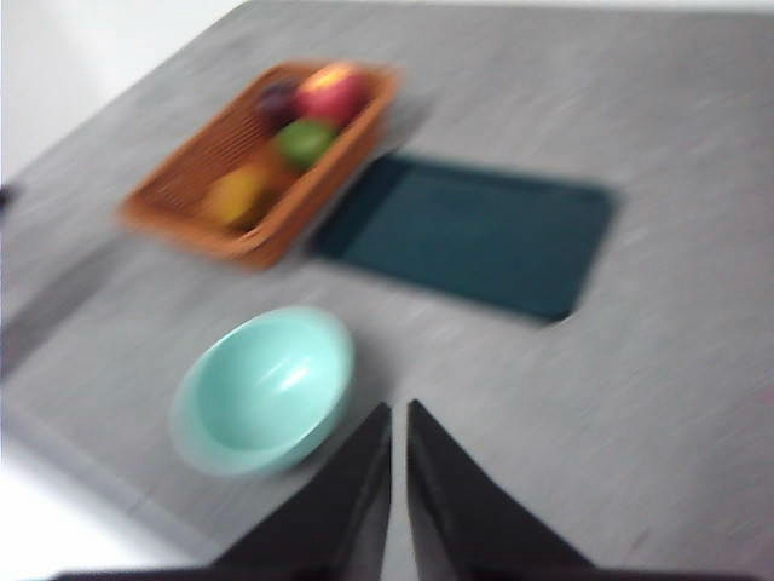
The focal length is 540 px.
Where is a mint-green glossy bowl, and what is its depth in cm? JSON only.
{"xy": [261, 398], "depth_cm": 44.5}
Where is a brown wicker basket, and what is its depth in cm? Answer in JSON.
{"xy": [162, 206], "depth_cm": 59.6}
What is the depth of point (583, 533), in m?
0.339
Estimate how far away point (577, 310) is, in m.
0.447
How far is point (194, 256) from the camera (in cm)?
58.7
